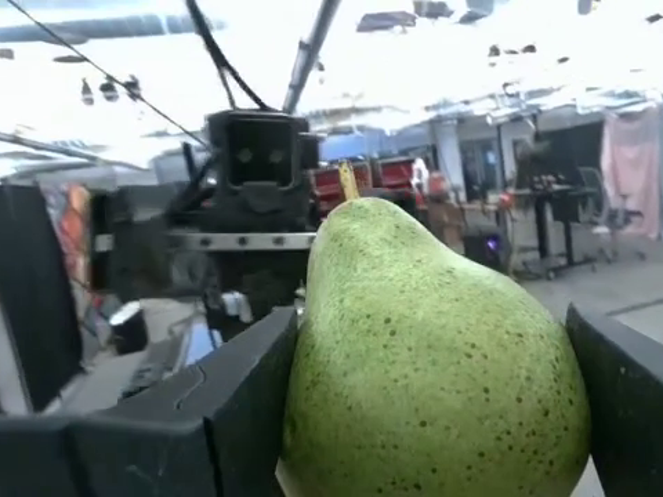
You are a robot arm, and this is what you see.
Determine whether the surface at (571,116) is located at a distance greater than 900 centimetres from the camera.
No
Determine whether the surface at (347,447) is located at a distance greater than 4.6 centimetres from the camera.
Yes
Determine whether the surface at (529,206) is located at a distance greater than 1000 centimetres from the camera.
No
